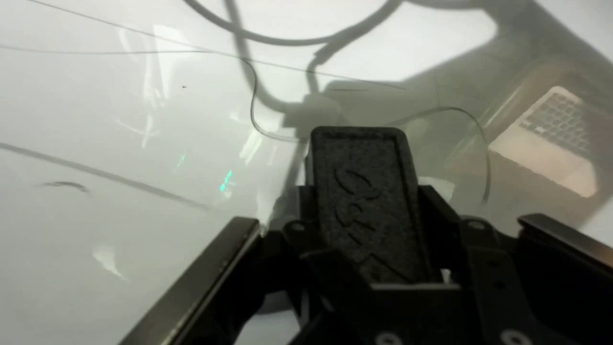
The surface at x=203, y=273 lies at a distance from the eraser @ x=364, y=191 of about 81 mm.
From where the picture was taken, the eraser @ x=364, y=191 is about 154 mm away.
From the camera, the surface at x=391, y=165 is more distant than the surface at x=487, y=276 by 73 mm.
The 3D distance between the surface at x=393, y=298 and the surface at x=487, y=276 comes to 25 mm.
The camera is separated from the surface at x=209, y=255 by 105 mm.
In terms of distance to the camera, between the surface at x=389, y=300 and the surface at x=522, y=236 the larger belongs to the surface at x=522, y=236.
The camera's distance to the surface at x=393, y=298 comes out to 91 mm.
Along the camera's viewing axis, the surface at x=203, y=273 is 97 mm out.
